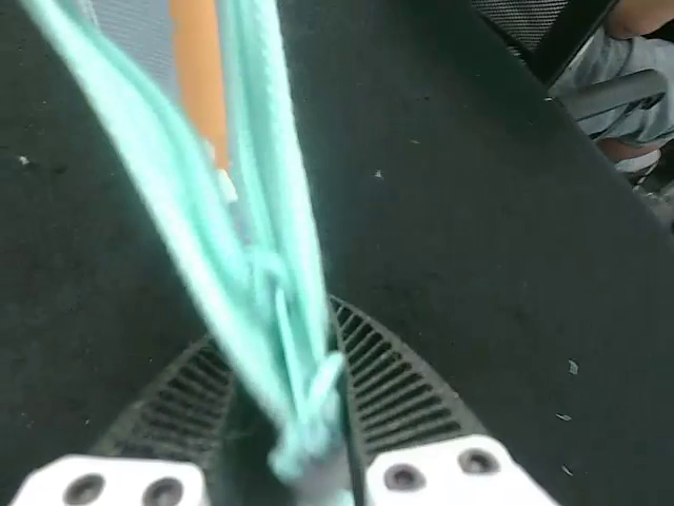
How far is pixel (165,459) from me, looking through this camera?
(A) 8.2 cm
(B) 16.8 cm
(A)

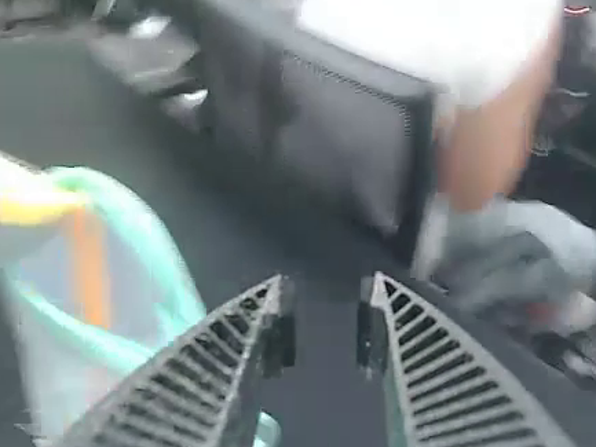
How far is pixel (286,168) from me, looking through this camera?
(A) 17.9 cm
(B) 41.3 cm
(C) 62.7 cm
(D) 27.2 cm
(C)

